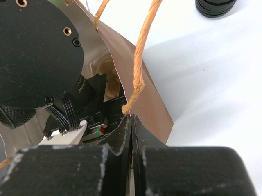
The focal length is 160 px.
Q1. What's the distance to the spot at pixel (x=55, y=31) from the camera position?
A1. 117 mm

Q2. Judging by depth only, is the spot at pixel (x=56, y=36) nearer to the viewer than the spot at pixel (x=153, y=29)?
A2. Yes

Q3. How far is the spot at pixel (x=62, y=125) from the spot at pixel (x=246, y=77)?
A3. 394 mm

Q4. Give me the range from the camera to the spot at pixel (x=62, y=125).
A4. 179 mm

